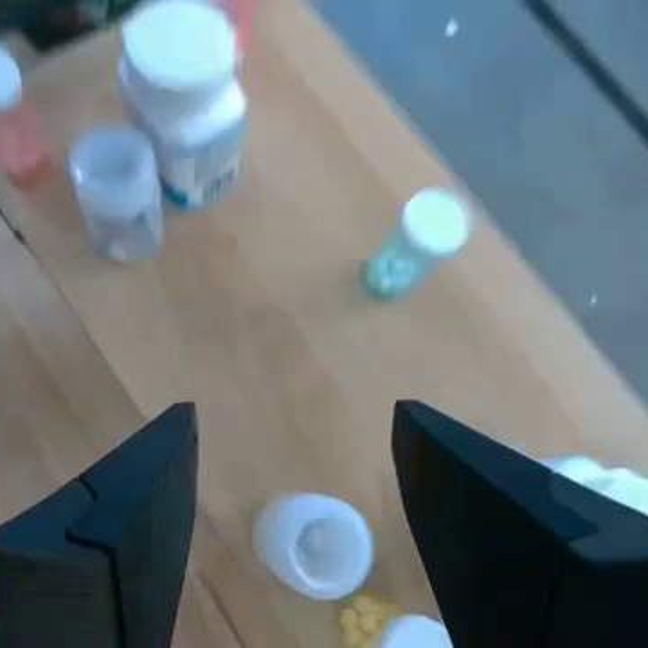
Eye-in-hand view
Seen from the wrist camera, if a straight sideways move brings the gripper against the green vial at (413, 243), which side of the green vial at (413, 243), right or left, stays untouched?
=> right
Moving rightward in the image from the green vial at (413, 243), is the gripper heading away from or toward the white jar at (184, 81)?
=> away from
Starting at the middle of the photo, does the path to the white jar at (184, 81) head towards or away from the right border?
=> away from
If the robot collected items in top-down order as shown in the photo, which of the green vial at (413, 243) or the white jar at (184, 81) would be collected earlier?
=> the white jar
